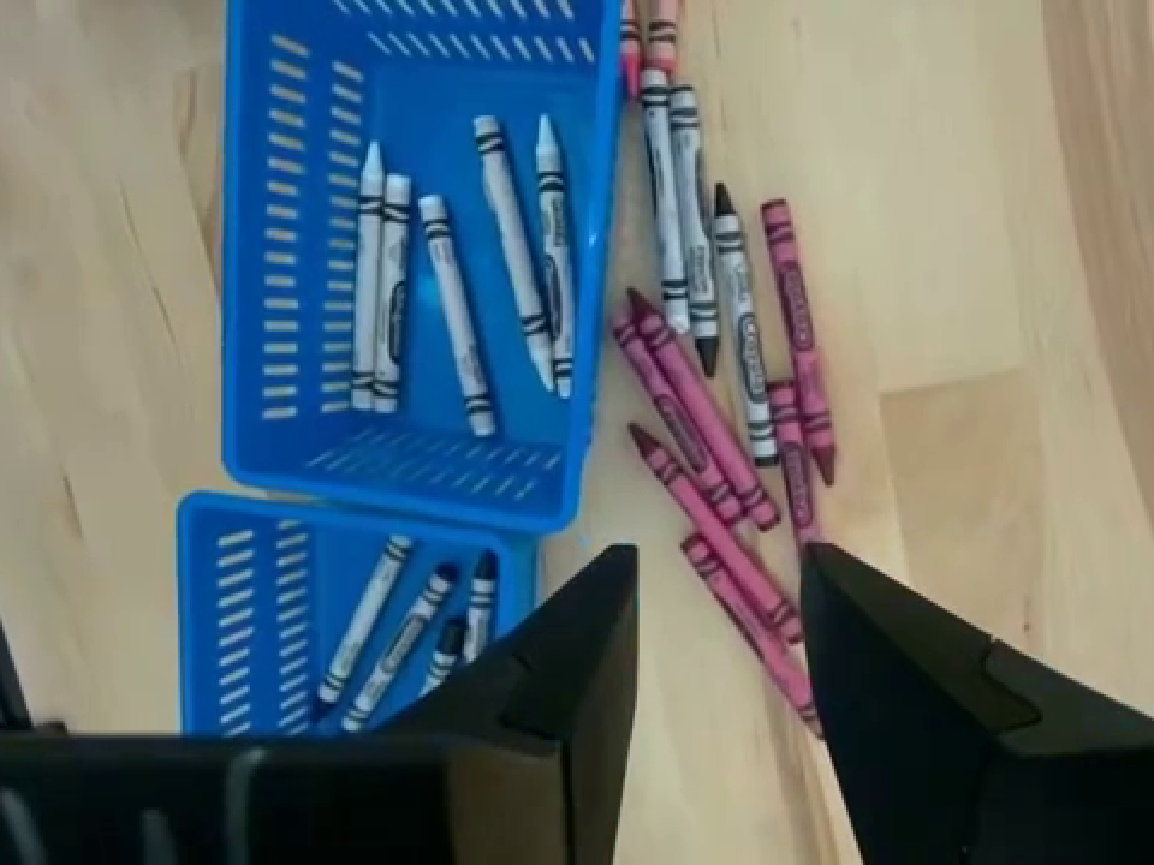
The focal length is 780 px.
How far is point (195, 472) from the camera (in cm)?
30.7
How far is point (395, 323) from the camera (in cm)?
27.2
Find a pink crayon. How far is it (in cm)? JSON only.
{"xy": [655, 332], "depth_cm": 25.5}
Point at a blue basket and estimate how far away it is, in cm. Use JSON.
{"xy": [352, 70], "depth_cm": 25.5}
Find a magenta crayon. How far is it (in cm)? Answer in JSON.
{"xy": [772, 212], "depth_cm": 24.4}
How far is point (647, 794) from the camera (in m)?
0.286
